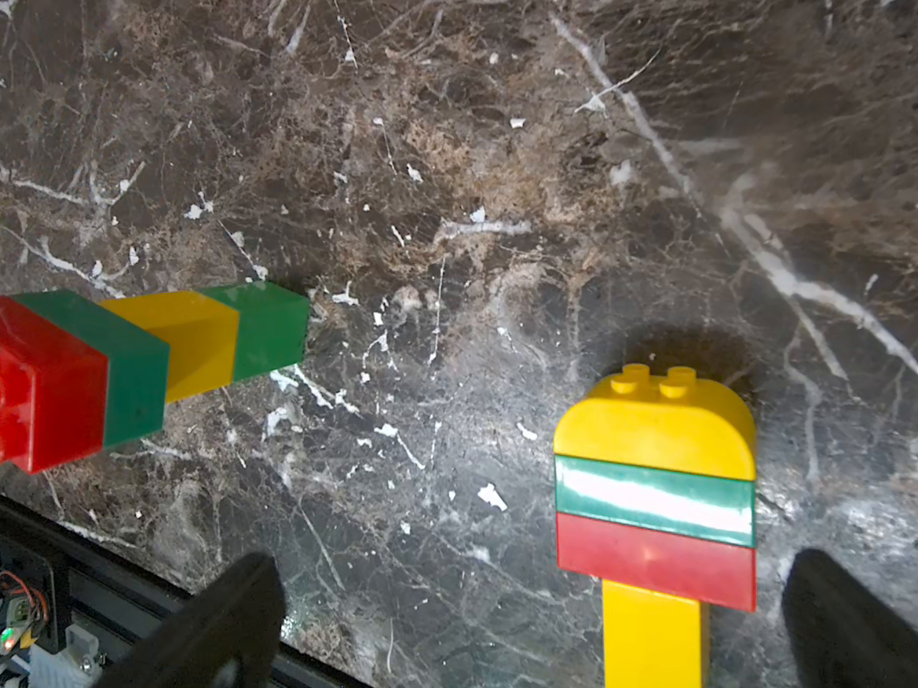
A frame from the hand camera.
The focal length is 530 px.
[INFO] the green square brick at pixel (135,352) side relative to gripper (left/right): Left.
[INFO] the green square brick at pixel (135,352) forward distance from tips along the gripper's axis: 0.086 metres.
